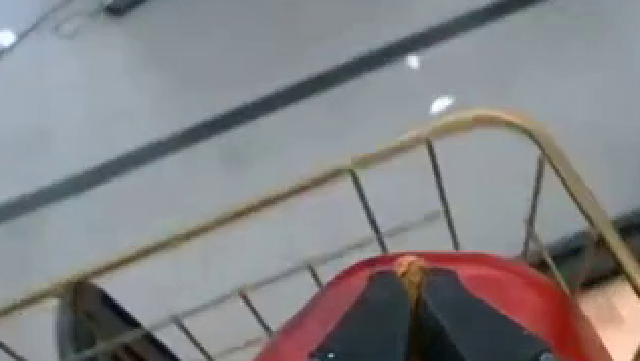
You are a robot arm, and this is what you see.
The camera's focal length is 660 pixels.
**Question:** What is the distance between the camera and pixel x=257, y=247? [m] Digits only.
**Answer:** 1.425

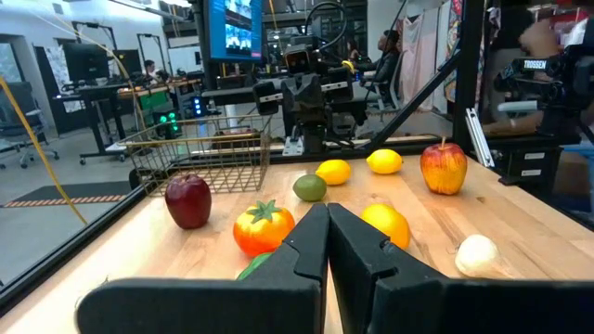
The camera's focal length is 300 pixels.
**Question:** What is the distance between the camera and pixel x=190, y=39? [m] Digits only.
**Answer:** 4.610

